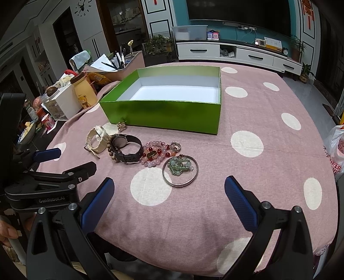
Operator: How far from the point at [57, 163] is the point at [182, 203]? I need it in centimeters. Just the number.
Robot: 35.2
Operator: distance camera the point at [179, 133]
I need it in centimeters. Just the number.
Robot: 27.5
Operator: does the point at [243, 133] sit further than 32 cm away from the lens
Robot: No.
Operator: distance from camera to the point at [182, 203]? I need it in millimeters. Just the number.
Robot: 182
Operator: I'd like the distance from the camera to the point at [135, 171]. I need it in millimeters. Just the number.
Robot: 229
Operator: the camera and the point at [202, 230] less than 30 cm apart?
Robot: Yes.
